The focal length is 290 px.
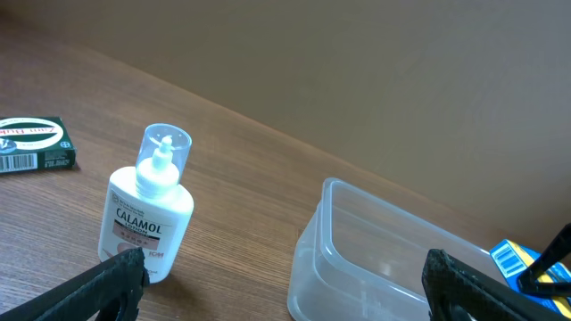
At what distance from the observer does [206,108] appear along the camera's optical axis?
566mm

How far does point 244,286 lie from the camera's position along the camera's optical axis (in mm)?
281

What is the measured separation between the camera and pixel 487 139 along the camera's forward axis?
61.9 centimetres

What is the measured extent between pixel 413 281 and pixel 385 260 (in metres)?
0.052

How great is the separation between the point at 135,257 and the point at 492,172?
0.773 meters

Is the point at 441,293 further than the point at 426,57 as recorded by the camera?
No

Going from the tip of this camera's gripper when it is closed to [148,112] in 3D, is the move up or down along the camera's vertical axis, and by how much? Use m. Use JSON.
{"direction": "up", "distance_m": 0.111}

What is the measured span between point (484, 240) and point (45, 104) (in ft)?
2.714

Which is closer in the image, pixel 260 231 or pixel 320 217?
pixel 320 217

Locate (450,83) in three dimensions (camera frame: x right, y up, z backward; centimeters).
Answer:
(31.9, 15.2, -56.1)

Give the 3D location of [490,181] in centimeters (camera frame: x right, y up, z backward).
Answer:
(47.7, -4.8, -67.3)

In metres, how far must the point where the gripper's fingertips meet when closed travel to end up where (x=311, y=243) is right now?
0.182

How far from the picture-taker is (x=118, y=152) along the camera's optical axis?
35.7cm

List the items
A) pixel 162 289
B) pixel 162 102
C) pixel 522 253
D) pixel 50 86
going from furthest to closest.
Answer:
1. pixel 162 102
2. pixel 50 86
3. pixel 522 253
4. pixel 162 289

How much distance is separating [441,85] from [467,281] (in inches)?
22.94

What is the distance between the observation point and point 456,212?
69.4cm

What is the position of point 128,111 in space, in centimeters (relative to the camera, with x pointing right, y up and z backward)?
(-24.2, 7.6, -43.9)

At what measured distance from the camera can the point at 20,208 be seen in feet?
0.813

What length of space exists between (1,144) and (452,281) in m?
0.360

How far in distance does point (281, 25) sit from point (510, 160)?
1.905ft

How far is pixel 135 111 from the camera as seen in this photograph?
447mm

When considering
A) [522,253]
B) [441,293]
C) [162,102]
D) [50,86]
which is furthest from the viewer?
[162,102]

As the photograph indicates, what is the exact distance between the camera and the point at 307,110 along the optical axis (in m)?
0.600

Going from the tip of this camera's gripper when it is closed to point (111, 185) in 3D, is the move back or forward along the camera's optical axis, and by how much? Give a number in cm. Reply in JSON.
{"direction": "forward", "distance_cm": 10.4}

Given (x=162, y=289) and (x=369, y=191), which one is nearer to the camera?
(x=162, y=289)

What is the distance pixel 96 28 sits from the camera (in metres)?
0.533

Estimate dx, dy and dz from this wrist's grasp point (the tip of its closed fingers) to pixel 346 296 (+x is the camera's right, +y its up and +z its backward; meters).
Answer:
(0.051, -0.079, -0.144)
